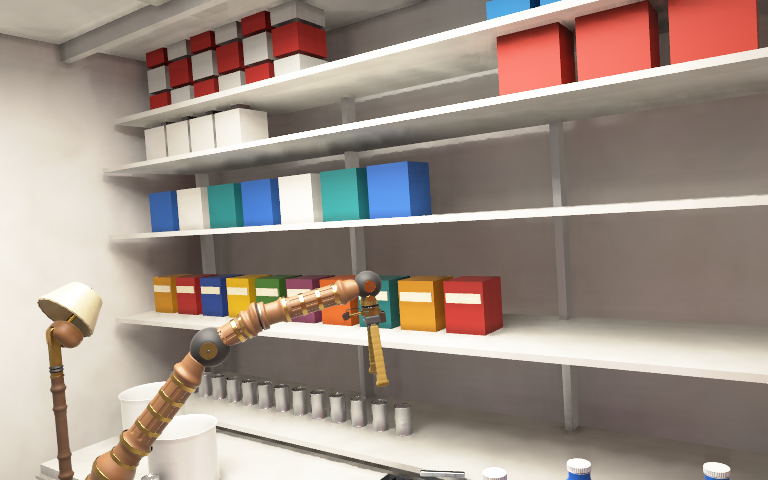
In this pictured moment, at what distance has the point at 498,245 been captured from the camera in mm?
2923

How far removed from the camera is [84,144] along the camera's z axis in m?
3.47

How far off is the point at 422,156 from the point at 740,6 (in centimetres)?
163.7

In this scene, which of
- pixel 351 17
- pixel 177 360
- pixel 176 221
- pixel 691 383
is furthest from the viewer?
pixel 177 360

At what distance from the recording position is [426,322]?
2516 millimetres

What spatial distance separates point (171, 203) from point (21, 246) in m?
0.81

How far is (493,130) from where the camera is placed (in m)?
2.72

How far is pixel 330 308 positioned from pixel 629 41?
1.71m

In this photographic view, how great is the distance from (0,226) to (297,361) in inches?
72.53

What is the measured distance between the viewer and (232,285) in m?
3.22

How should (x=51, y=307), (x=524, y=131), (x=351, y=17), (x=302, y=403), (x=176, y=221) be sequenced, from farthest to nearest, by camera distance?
1. (x=176, y=221)
2. (x=351, y=17)
3. (x=302, y=403)
4. (x=524, y=131)
5. (x=51, y=307)

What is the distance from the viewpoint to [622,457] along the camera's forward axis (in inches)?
90.42

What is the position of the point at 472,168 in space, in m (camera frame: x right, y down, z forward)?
(0.452, -0.365, 2.973)

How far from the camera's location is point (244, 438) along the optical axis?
2.96 m

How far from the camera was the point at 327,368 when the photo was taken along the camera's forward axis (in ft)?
11.94

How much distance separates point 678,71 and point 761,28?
86.0cm

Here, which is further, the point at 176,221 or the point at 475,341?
the point at 176,221

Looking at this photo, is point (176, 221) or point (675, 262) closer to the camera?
point (675, 262)

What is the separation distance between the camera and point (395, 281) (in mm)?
2661

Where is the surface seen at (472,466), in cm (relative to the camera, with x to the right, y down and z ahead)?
(35.0, 89.6, 230.4)

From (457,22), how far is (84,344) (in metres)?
2.79

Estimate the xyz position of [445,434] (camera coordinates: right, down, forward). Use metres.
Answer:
(0.280, 0.886, 2.652)

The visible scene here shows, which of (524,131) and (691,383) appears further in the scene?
(524,131)
